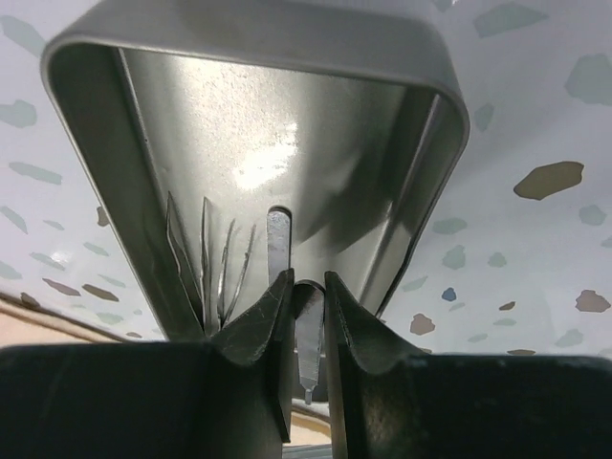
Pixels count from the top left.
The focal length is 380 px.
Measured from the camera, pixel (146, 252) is 5.3 inches away.
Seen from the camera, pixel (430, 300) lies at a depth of 6.9 inches.
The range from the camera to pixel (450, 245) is 5.6 inches.
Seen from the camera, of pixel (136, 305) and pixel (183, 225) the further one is pixel (136, 305).
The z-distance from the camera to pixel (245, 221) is 5.7 inches.
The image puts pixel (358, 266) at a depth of 6.3 inches.
